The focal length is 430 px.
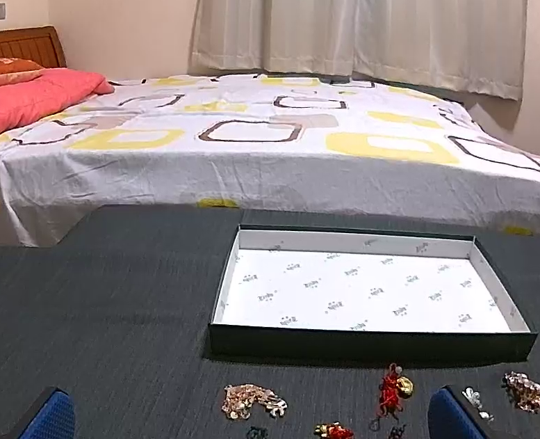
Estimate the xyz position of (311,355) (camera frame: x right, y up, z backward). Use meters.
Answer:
(0.038, -0.122, -0.373)

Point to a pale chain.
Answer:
(252, 401)

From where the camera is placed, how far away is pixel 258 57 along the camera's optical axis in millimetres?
1997

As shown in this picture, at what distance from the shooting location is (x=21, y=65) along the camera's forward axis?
1.349m

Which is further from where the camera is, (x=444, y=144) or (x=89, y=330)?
(x=444, y=144)

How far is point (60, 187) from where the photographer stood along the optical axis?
2.641 feet

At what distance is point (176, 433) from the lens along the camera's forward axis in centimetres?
29.4

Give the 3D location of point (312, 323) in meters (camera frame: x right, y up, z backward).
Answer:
(0.043, -0.103, -0.421)

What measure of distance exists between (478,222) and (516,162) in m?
0.228

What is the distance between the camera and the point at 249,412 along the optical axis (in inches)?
12.50

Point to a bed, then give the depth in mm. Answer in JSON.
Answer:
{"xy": [238, 149], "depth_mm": 786}

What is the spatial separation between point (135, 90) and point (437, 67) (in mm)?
1375

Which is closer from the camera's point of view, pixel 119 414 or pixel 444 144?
pixel 119 414

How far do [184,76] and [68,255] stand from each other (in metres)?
1.741

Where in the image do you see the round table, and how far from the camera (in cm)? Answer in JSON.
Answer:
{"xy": [85, 309], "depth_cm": 43.2}

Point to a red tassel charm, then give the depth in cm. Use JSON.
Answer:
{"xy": [393, 394], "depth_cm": 32.2}

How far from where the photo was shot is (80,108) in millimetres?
1364

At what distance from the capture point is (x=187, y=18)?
1.997 m

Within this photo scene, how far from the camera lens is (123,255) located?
1.790ft

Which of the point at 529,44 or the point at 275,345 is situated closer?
the point at 275,345

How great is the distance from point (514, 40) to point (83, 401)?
7.403ft
